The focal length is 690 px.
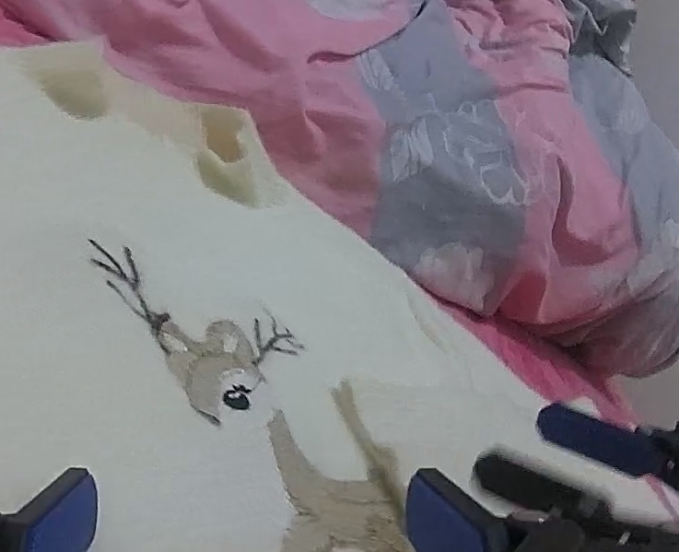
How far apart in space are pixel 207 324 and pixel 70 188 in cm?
7.9

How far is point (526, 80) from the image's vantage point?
0.60 metres

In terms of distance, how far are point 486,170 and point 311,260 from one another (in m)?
0.21

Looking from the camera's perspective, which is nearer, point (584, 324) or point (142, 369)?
point (142, 369)

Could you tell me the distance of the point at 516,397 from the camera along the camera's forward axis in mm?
451

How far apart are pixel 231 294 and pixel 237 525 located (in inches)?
5.05

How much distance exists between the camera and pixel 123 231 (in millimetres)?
269

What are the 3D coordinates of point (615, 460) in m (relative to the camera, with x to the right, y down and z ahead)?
(0.123, 0.078, 0.278)

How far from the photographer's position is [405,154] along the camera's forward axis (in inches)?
19.26

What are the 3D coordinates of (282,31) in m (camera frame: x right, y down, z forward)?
(-0.037, -0.171, 0.459)

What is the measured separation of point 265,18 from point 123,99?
0.500 feet

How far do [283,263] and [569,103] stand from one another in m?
0.41

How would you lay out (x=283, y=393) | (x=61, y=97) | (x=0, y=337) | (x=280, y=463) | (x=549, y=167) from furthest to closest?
1. (x=549, y=167)
2. (x=61, y=97)
3. (x=283, y=393)
4. (x=280, y=463)
5. (x=0, y=337)

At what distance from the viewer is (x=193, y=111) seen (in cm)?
39.1

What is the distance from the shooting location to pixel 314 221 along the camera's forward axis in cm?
41.7

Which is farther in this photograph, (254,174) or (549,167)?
(549,167)

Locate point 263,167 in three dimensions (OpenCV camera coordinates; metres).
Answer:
(-0.043, -0.063, 0.391)

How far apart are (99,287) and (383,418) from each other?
0.14 m

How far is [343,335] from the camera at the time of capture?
0.34m

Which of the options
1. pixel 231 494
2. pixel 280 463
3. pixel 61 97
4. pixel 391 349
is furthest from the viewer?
pixel 391 349

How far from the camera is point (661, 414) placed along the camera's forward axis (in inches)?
59.35

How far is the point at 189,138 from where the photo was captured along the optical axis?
1.222ft

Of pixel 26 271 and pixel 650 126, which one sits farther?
pixel 650 126
